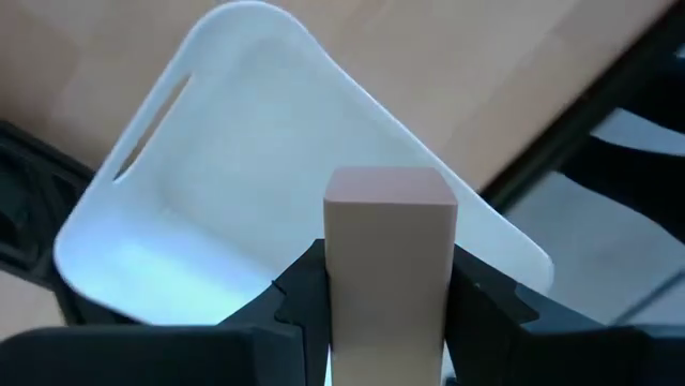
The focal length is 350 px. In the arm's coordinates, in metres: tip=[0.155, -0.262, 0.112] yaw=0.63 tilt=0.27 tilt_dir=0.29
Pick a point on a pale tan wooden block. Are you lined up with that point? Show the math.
Pale tan wooden block: pixel (387, 257)
Going straight down, the gripper lands at: (377, 257)
Offset right in the picture ≈ -0.008 m (measured parallel to the ground, though from here the point appears right of the landing spot)
Offset up in the picture ≈ 0.018 m
Picture right, in the arm's axes = (cos(yaw), sin(yaw)) = (cos(0.63), sin(0.63)) = (0.808, 0.589)
Picture up, in the arm's axes = (-sin(yaw), cos(yaw)) = (-0.589, 0.808)
Move = offset right · picture right + offset up · picture up = -0.008 · (0.808, 0.589) + 0.018 · (-0.589, 0.808) = (-0.017, 0.010) m
New position = tip + move = (0.155, -0.262) + (-0.017, 0.010) = (0.138, -0.252) m
Length of the move = √((-0.017)² + 0.010²) = 0.01972 m
Lined up (within 0.02 m)? 0.01972 < 0.02, so yes
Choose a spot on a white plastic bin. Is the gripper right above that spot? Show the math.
White plastic bin: pixel (215, 161)
Going straight down, the gripper lands at: (377, 257)
Offset right in the picture ≈ -0.060 m
Offset up in the picture ≈ -0.004 m
Picture right, in the arm's axes = (cos(yaw), sin(yaw)) = (cos(0.63), sin(0.63)) = (0.808, 0.589)
Picture up, in the arm's axes = (-sin(yaw), cos(yaw)) = (-0.589, 0.808)
Move = offset right · picture right + offset up · picture up = -0.060 · (0.808, 0.589) + (-0.004) · (-0.589, 0.808) = (-0.046, -0.039) m
New position = tip + move = (0.155, -0.262) + (-0.046, -0.039) = (0.109, -0.301) m
Length of the move = √((-0.046)² + (-0.039)²) = 0.060 m
Lined up (within 0.02 m)? 0.060 ≥ 0.02, so no
